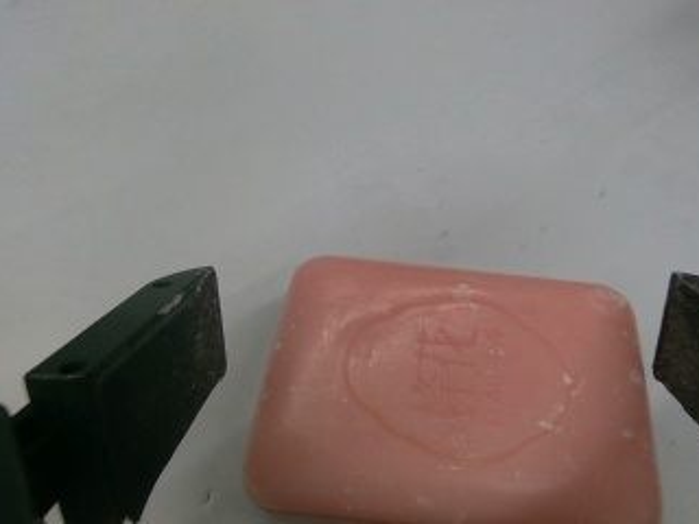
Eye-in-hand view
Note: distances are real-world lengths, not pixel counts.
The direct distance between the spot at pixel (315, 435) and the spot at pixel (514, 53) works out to 16 cm.
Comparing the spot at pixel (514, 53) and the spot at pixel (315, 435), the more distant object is the spot at pixel (514, 53).
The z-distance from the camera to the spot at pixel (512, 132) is 16 cm.
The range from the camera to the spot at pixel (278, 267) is 14 cm.
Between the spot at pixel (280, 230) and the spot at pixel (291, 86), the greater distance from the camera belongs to the spot at pixel (291, 86).
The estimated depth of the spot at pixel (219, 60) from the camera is 18 cm.
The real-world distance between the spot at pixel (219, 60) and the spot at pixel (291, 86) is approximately 3 cm.
